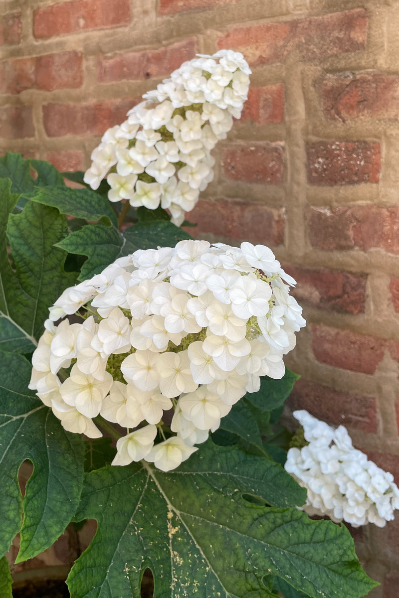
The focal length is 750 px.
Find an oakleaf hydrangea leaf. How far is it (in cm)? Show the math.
Position in the image: (117, 242)
Edge pixels: (58, 246), (186, 233)
Size in the image = sqrt((186 - 58)^2 + (246 - 233)^2) = 129 px
Real size ≈ 12.1 cm
Depth = focal length * real size / size in the image = 750 * 12.1 / 129 = 70.3 cm
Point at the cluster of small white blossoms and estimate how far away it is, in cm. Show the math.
Position in the image: (165, 343)
Edge pixels: (46, 403), (293, 281)
Size in the image = sqrt((293 - 46)^2 + (403 - 281)^2) = 275 px
Real size ≈ 20.2 cm
Depth = focal length * real size / size in the image = 750 * 20.2 / 275 = 55.1 cm
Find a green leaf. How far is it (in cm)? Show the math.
Position in the image: (35, 267)
Edge pixels: (14, 349), (41, 204)
Size in the image = sqrt((41 - 14)^2 + (349 - 204)^2) = 147 px
Real size ≈ 13.6 cm
Depth = focal length * real size / size in the image = 750 * 13.6 / 147 = 69.4 cm
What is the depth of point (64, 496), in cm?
58.9
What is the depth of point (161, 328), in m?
0.538
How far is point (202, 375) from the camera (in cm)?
53.3
